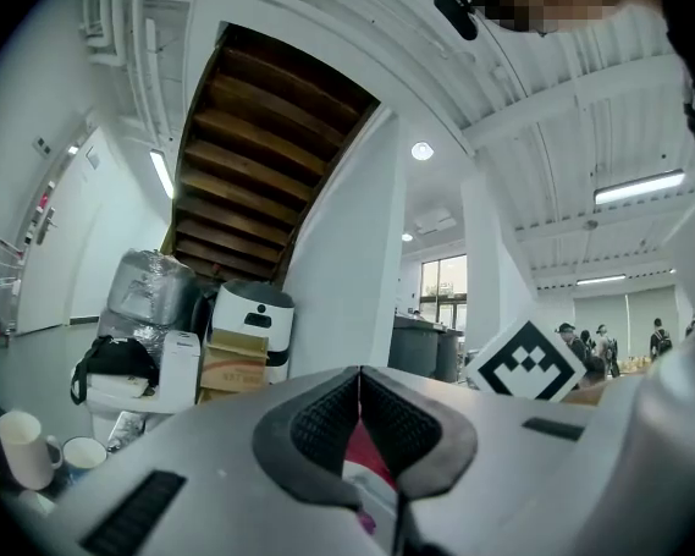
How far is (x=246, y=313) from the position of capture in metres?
1.029

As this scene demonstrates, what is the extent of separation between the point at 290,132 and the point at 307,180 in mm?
433

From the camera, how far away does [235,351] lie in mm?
775

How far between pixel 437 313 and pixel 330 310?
695.6 centimetres

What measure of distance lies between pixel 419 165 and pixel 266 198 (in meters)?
4.480

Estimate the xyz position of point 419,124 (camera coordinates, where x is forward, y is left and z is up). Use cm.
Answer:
(104.4, -50.9, 112.5)

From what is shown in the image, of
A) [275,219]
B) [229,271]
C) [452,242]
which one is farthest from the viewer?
[452,242]

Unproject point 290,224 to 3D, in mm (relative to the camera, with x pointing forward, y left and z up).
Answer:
(1736, 566, 527)

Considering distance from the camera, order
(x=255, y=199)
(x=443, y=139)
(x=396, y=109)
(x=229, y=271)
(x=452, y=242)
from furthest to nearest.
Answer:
(x=452, y=242) > (x=229, y=271) > (x=255, y=199) > (x=443, y=139) > (x=396, y=109)

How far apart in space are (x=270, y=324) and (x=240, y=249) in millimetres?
1170

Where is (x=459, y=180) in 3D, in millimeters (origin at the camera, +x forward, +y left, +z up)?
(1433, -1047, 927)

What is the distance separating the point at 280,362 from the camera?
3.648ft

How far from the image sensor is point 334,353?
864 millimetres

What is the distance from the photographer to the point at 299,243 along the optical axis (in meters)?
2.208

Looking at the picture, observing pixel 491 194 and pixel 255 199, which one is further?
pixel 255 199

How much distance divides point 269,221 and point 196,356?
4.830 feet

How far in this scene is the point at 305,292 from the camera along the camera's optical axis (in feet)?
4.849

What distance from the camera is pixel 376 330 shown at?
676 millimetres

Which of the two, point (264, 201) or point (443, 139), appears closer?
point (443, 139)

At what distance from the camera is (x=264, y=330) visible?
1076 millimetres

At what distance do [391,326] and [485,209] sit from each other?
127.8 cm

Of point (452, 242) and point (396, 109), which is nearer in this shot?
point (396, 109)

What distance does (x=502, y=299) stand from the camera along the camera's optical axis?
98.5 cm
